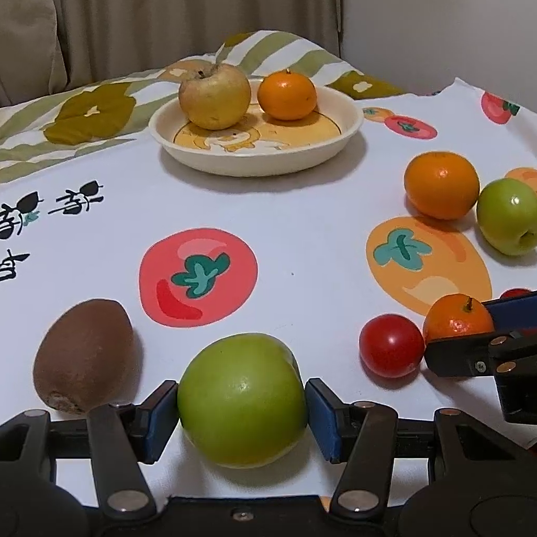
1. Turning the camera which way, left or right, would succeed in moving the brown kiwi toward the centre of the frame?
(a) right
(b) left
(b)
2. To push the orange @ (x=287, y=95) closer to the brown kiwi, which way in the camera image should the gripper shove it, right or left?
(a) right
(b) left
(b)
3. Dragging both straight at the camera, does the yellow apple @ (x=214, y=97) reach it after the brown kiwi?
(a) no
(b) yes
(b)
4. If a depth map placed the orange @ (x=287, y=95) at the distance where the brown kiwi really is, would the mapped distance for the orange @ (x=287, y=95) be too low or too high?
(a) too low
(b) too high
(a)
5. Does a band rising from the image's bottom edge touch the green apple @ (x=239, y=411) before it touches the yellow apple @ (x=214, y=97)?
(a) no
(b) yes
(b)
